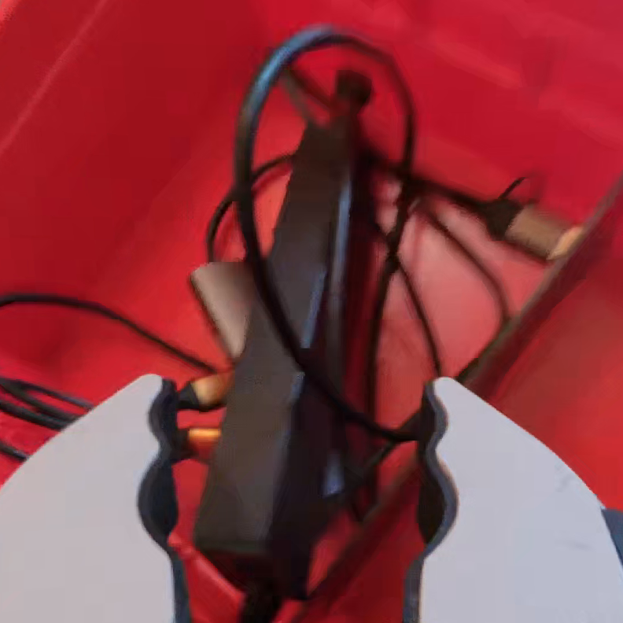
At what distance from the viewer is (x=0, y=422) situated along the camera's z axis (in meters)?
0.212

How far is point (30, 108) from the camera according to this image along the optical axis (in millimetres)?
243

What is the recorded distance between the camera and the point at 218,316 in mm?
256

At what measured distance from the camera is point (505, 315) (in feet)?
0.829

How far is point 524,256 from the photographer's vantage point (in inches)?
10.30

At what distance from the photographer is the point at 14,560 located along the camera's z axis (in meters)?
0.076

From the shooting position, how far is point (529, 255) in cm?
25.7

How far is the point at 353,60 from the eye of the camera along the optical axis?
276 millimetres

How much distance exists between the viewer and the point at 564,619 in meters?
0.070
